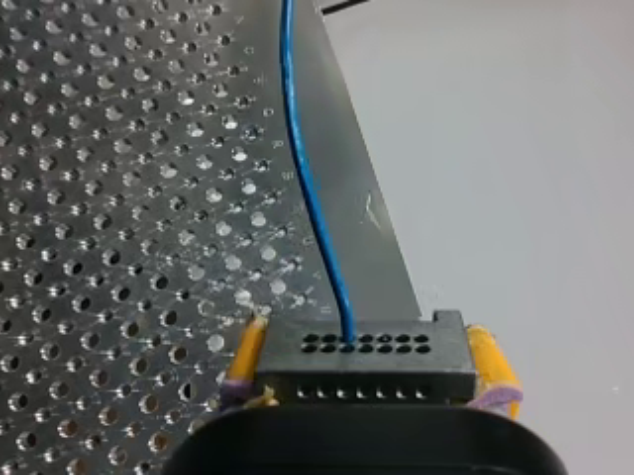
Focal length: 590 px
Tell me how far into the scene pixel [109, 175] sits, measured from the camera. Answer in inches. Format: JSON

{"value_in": 13.3}

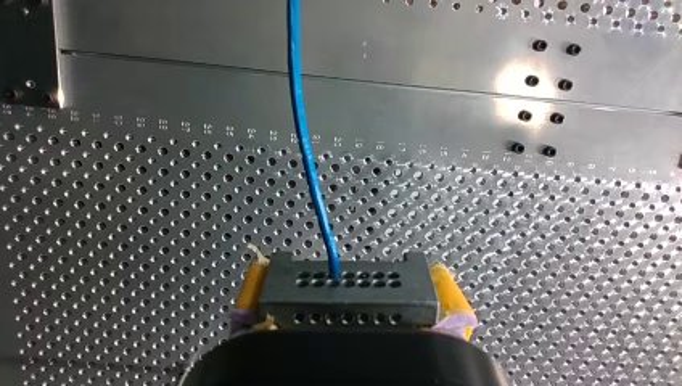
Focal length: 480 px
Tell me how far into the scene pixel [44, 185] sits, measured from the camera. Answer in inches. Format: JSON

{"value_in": 18.1}

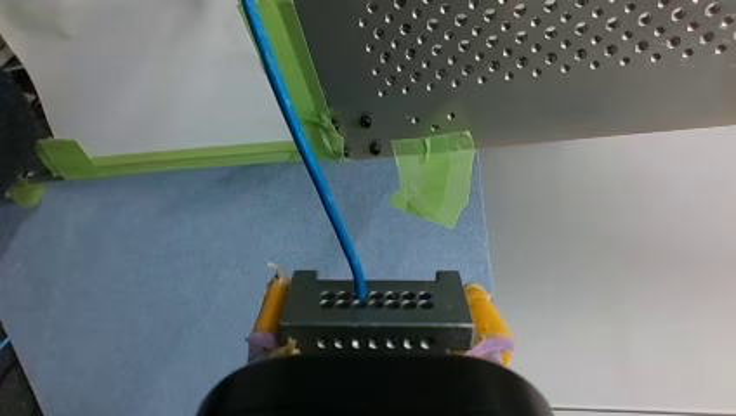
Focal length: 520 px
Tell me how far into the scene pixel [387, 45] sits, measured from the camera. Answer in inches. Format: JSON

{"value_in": 15.6}

